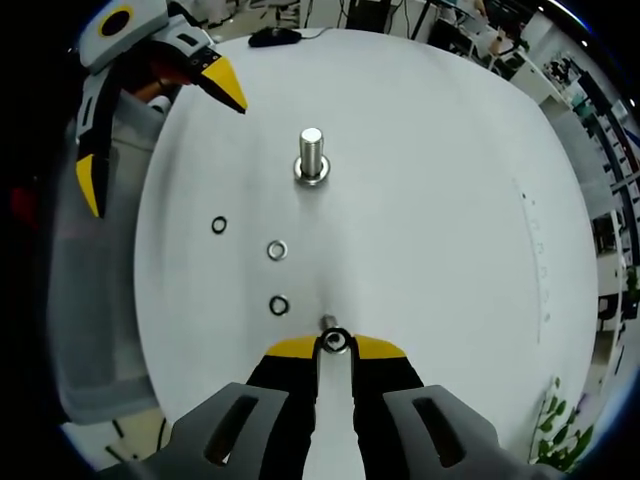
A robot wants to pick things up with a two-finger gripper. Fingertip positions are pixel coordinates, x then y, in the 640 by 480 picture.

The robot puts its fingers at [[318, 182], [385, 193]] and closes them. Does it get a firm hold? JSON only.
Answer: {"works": false, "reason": "misses"}

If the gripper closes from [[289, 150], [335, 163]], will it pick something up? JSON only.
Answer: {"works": true}

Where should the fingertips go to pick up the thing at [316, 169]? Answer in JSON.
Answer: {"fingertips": [[288, 158], [333, 158]]}

